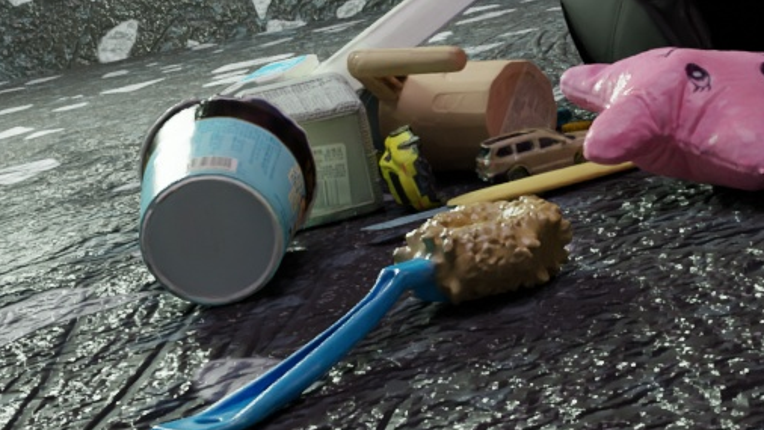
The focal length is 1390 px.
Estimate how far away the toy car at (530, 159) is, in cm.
93.6
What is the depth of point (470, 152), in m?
1.055
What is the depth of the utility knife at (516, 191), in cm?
88.1
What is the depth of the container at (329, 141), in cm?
96.4
